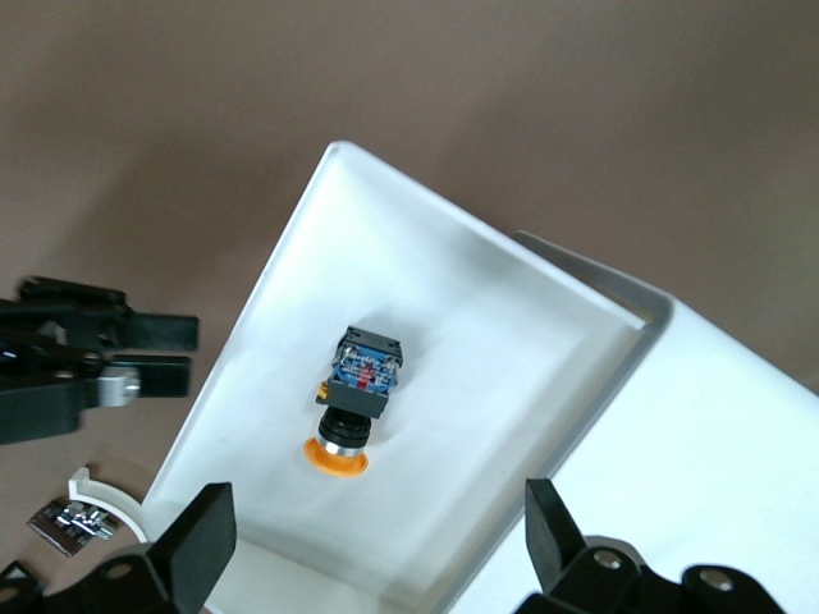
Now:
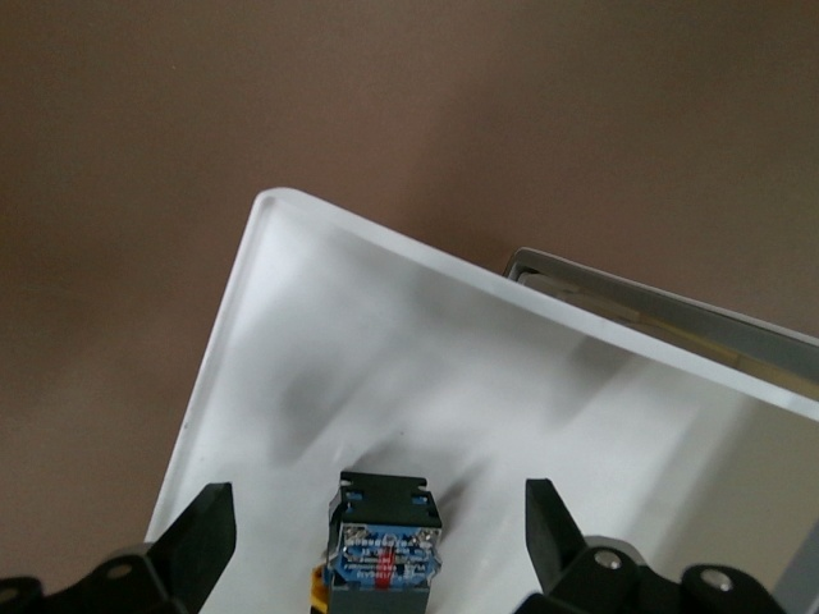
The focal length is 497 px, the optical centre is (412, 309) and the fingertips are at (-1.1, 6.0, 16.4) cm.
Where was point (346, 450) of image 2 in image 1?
[354, 312]
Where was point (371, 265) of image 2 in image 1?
[400, 205]
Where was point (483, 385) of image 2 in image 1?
[450, 290]
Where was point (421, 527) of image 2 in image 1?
[390, 355]
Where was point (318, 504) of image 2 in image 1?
[331, 344]
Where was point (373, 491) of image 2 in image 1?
[365, 335]
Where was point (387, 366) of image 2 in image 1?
[391, 268]
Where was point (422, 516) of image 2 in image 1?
[392, 351]
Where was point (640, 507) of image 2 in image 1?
[541, 392]
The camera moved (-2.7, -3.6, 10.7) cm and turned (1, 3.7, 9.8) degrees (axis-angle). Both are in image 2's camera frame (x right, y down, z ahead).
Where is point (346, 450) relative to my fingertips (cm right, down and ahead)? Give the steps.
Match in image 1: (354, 312)
Lens distortion: small
With the camera's turn undone = (354, 312) rotated by (-1, -3.7, -9.8) degrees = (323, 333)
Parallax in y = 333 - 450 = -117 px
Pixels from centre = 333 - 309 = 24 px
Depth = (focal length · move down - pixels from centre · move ahead) / parallax = (497 · (-3.6) - 24 · 10.7) / (-117) = (-1789.2 - 256.8) / (-117) = -2046 / (-117) = 17.5 cm
Right of the camera = (x - centre x) · depth / focal length = (346 - 412) · 17.5 / 497 = -2.3 cm
Down from the camera = (y - centre y) · depth / focal length = (450 - 309) · 17.5 / 497 = 5.0 cm
Offset = (right, down, depth) - fingertips = (-2.3, 5.0, 17.5) - (-1.1, 6.0, 16.4) = (-1.2, -1.0, 1.1) cm
Between the fingers? maybe
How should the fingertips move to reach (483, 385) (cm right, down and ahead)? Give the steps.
Match in image 1: (450, 290)
Lens distortion: small
With the camera's turn undone = (450, 290) rotated by (-1, -3.7, -9.8) degrees = (415, 295)
Parallax in y = 295 - 385 = -90 px
Pixels from centre = 295 - 309 = -14 px
Depth = (focal length · move down - pixels from centre · move ahead) / parallax = (497 · (-3.6) - (-14) · 10.7) / (-90) = (-1789.2 - (-149.8)) / (-90) = -1639.4 / (-90) = 18.2 cm
Right of the camera = (x - centre x) · depth / focal length = (483 - 412) · 18.2 / 497 = 2.6 cm
Down from the camera = (y - centre y) · depth / focal length = (385 - 309) · 18.2 / 497 = 2.8 cm
Offset = (right, down, depth) - fingertips = (2.6, 2.8, 18.2) - (-1.1, 6.0, 16.4) = (3.7, -3.2, 1.8) cm
Between the fingers? no
